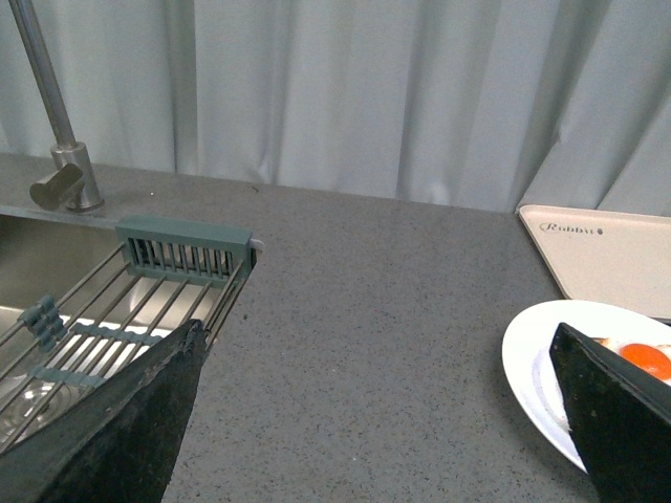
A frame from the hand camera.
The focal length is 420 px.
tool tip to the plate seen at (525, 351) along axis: 22.3 centimeters
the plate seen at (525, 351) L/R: right
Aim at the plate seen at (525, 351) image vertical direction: down
